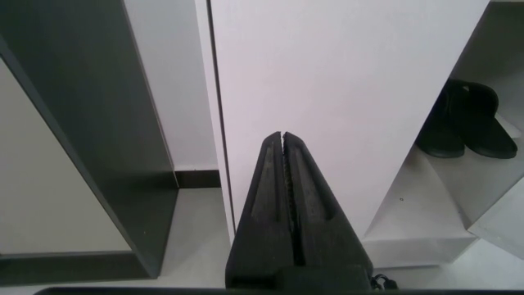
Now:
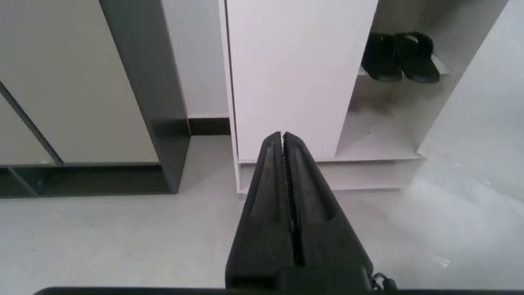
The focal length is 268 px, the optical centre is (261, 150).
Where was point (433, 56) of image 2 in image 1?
[498, 116]
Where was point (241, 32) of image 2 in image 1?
[242, 107]
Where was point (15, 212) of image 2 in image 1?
out of view
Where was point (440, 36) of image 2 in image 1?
[505, 87]
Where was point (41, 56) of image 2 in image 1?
out of view
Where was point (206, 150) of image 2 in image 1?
[197, 209]
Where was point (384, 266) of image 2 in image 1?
out of view
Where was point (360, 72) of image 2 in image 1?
hidden
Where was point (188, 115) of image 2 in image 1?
[175, 168]
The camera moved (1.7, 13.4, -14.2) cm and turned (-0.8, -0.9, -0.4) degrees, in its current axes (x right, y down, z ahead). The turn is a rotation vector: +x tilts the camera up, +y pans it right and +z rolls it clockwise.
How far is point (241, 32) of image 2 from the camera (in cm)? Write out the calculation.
In image 1: (242, 107)
Lens distortion: small
Without the rotation = (242, 107) rotated by (0.8, 0.9, 0.4) degrees = (247, 103)
Parallax in y = 103 - 32 = 71 px
Pixels from centre = 103 - 150 = -47 px
Depth = (focal length * move down - pixels from centre * move ahead) / parallax = (268 * 13.4 - (-47) * (-14.2)) / 71 = (3591.2 - 667.4) / 71 = 2923.8 / 71 = 41.2 cm
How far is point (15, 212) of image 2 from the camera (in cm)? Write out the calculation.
In image 1: out of view, so can't triangulate
Depth by eye ~ 63.8 cm
